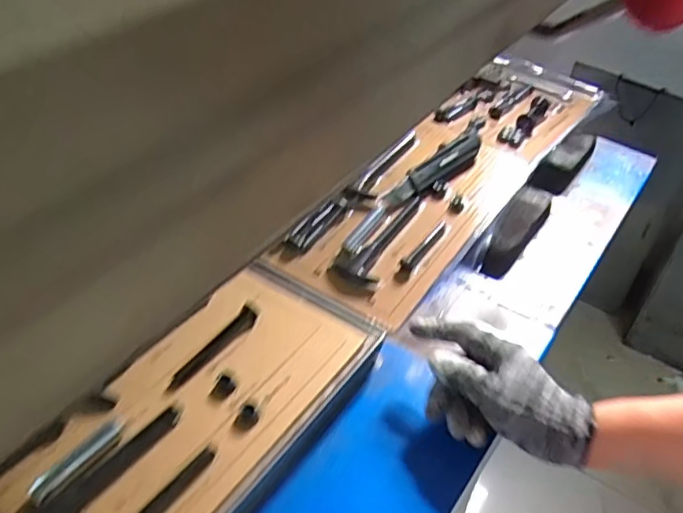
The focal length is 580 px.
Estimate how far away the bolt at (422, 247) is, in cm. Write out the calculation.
Edge pixels: (445, 221), (398, 276)
Real size ≈ 7.6 cm
Size in pixels = √((445 − 398)² + (276 − 221)²) = 72 px
Depth = focal length × real size / size in pixels = 580 × 7.6 / 72 = 61.2 cm
